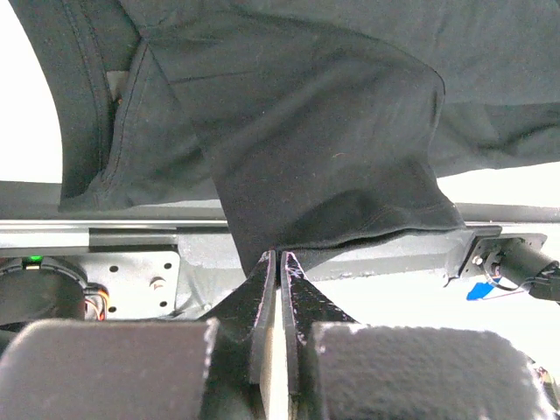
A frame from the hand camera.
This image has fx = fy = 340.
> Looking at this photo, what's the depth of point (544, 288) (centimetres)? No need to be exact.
Maybe 46cm.
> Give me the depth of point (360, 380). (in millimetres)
Around 30mm.
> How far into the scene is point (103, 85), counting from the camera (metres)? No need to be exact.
Roughly 0.20m from the viewpoint.
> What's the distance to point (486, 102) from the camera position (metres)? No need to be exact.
0.33m from the camera.
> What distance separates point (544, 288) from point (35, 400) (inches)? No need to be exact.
Around 23in.
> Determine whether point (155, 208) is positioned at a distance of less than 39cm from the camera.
Yes.
